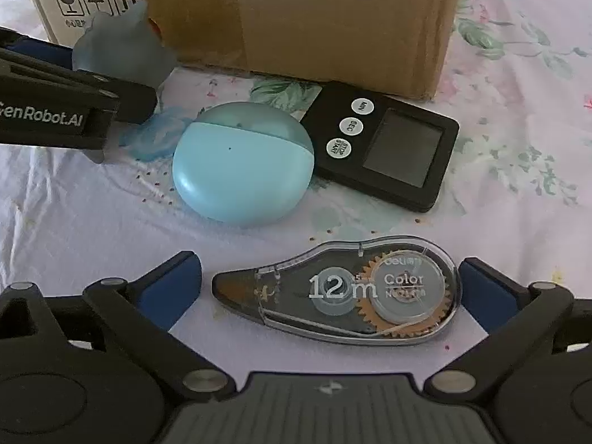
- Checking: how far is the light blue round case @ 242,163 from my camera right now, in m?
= 0.154
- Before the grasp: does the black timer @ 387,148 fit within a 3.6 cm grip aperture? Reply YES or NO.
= NO.
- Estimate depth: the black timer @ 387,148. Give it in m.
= 0.181
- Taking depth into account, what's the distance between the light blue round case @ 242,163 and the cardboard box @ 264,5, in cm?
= 7.6
